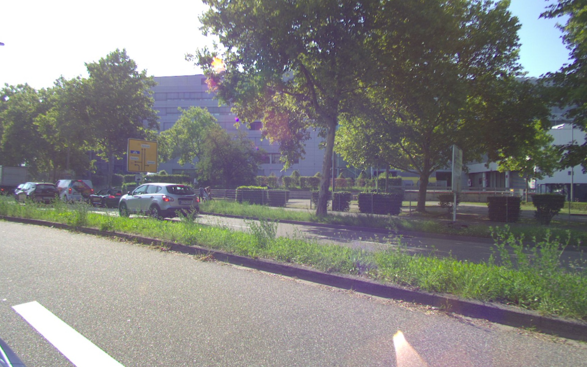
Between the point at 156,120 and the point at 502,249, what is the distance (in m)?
29.9

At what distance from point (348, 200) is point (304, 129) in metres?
6.68

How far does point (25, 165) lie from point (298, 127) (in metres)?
49.5

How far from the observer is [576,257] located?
8421mm

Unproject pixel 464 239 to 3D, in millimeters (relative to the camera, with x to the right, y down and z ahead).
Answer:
(5339, 1713, 11224)

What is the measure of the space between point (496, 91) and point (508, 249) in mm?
15795

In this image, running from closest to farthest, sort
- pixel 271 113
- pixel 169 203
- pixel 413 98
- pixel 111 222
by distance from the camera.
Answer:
pixel 111 222
pixel 169 203
pixel 413 98
pixel 271 113

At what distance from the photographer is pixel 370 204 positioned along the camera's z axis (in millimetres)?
23654

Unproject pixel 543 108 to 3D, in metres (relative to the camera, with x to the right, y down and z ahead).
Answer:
(13.30, -3.91, 19.19)

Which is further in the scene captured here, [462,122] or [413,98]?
[462,122]

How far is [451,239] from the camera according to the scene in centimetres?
1148

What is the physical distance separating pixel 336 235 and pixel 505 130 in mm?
13208

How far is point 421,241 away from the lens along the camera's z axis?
35.7 ft

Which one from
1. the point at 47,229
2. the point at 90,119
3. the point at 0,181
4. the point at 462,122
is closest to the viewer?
the point at 47,229

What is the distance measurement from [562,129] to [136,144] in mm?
61367

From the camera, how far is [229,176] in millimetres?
41448

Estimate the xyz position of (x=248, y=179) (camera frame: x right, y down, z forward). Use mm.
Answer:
(-7243, -660, 55834)

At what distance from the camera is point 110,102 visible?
28.6m

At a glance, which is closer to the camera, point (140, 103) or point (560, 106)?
point (560, 106)

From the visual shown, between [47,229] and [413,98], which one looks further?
[413,98]

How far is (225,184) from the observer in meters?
45.6

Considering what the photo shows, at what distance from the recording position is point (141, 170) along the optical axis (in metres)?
28.3

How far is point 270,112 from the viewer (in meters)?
20.6
